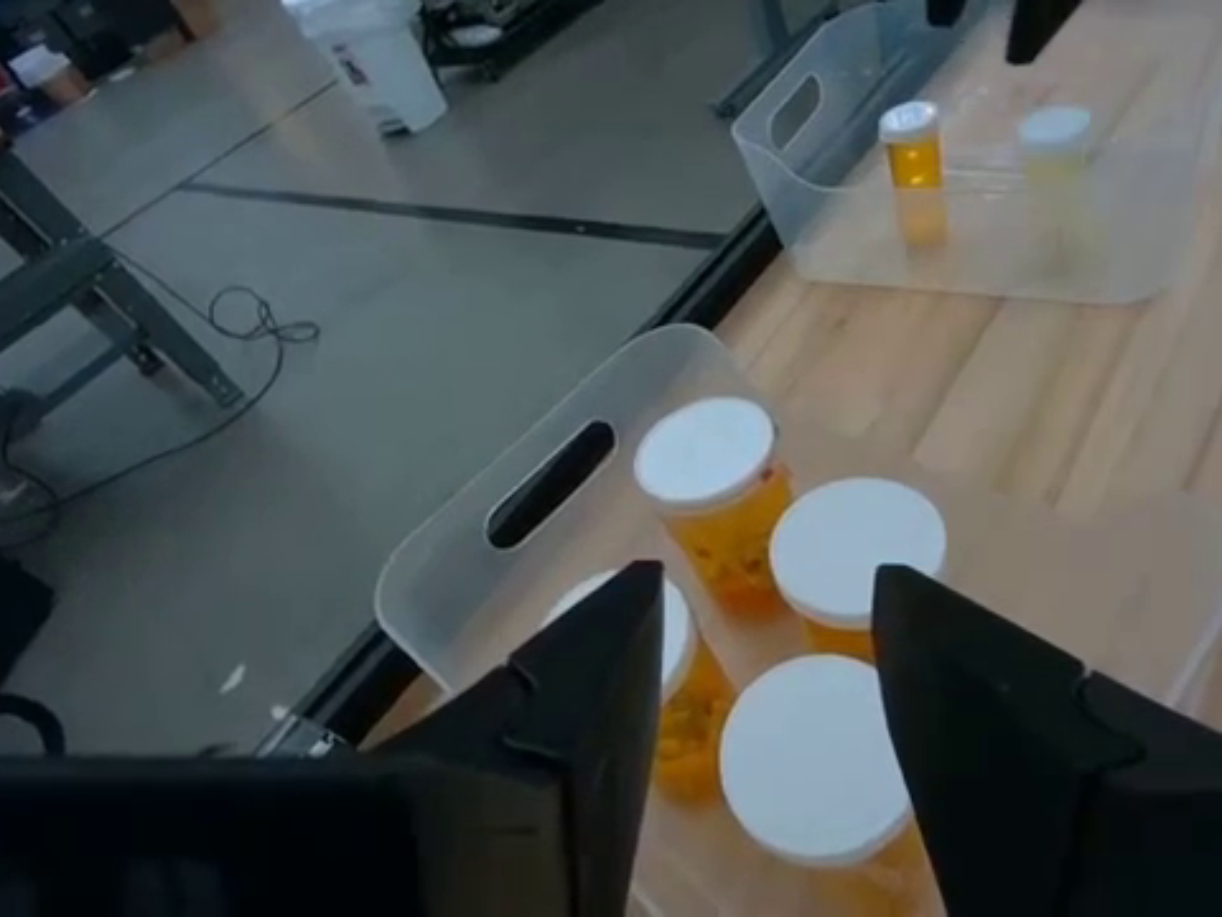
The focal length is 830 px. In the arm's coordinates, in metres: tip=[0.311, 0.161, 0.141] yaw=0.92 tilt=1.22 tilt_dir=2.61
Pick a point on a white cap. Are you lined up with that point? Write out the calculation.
White cap: at (813, 778)
Spot straight below the gripper: (891, 868)
Gap right in the picture ≈ -0.014 m
Gap up in the picture ≈ 0.021 m
Picture right, in the arm's axes = (cos(yaw), sin(yaw)) = (cos(0.92), sin(0.92)) = (0.606, 0.796)
Picture up, in the arm's axes = (-sin(yaw), cos(yaw)) = (-0.796, 0.606)
Move = gap right · picture right + gap up · picture up = -0.014 · (0.606, 0.796) + 0.021 · (-0.796, 0.606) = (-0.025, 0.002) m
Goal = tip + move = (0.311, 0.161) + (-0.025, 0.002) = (0.286, 0.163) m
Distance to move = √((-0.025)² + 0.002²) = 0.025 m
Lined up (within 0.02 m)? 0.025 ≥ 0.02, so no
